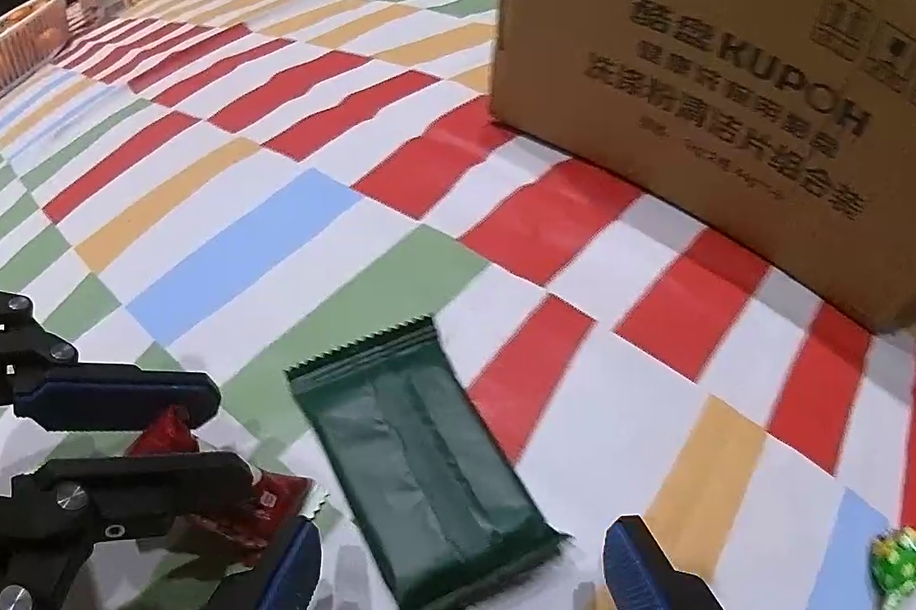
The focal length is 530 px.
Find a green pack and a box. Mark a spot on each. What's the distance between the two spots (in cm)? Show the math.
Green pack: pixel (445, 515), depth ≈ 14.1 cm
Box: pixel (691, 43), depth ≈ 16.1 cm
Gap across the image ≈ 19.5 cm
Depth gap = 16.1 − 14.1 = 2.0 cm
Distance = √(gap across the image² + depth gap²) = √(19.5² + 2.0²) = 19.6 cm
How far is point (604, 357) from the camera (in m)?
0.183
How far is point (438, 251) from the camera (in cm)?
20.7
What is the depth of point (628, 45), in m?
0.179
